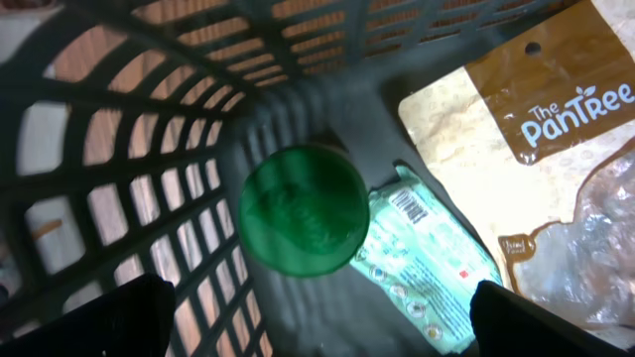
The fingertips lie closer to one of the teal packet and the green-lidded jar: the green-lidded jar.
